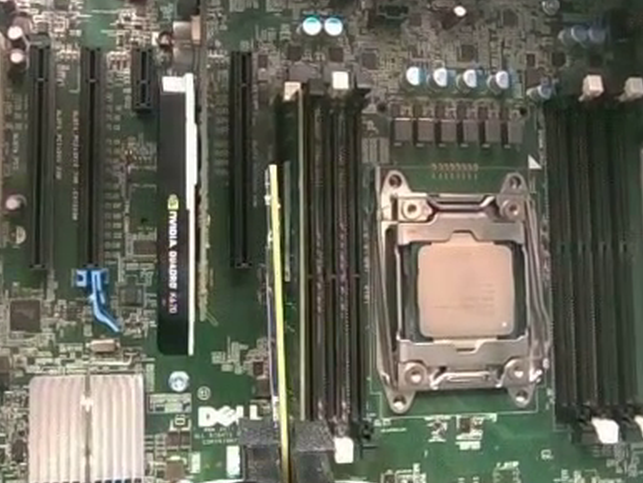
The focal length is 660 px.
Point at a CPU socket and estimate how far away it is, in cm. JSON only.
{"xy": [460, 312], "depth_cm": 28.0}
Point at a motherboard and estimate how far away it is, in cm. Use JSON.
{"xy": [104, 112], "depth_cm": 27.0}
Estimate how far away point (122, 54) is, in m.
0.28
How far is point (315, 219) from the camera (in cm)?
27.9
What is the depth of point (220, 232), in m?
0.28
